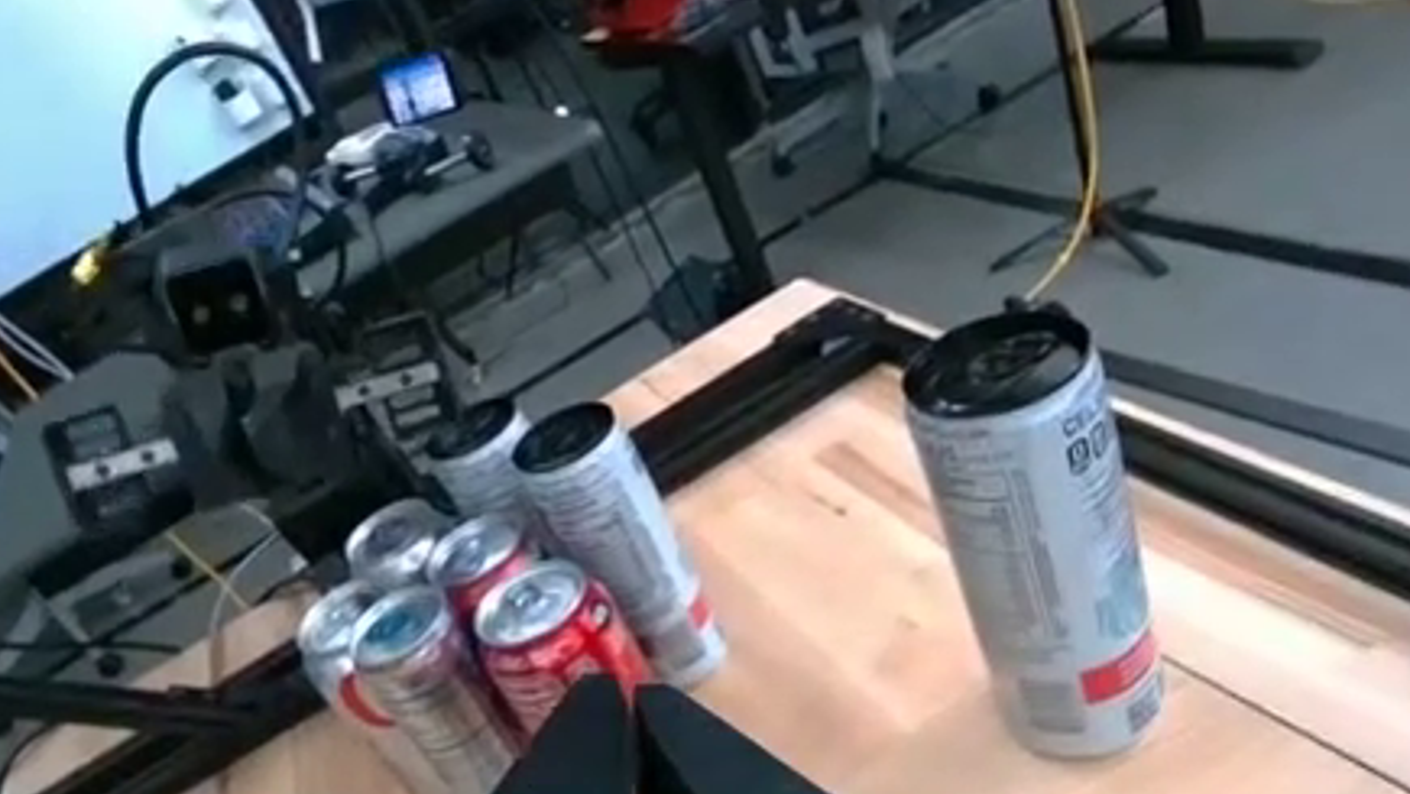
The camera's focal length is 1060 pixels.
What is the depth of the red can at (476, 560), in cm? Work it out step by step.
Real size ~ 5.2 cm
Endpoints: (444, 592), (517, 523)
Apparent size = sqrt((517 - 444)**2 + (592 - 523)**2) = 100 px
Distance = focal length * real size / apparent size = 1060 * 5.2 / 100 = 55.1 cm
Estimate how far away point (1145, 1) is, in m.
3.256
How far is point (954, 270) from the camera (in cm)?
255.4
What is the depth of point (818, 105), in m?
3.516
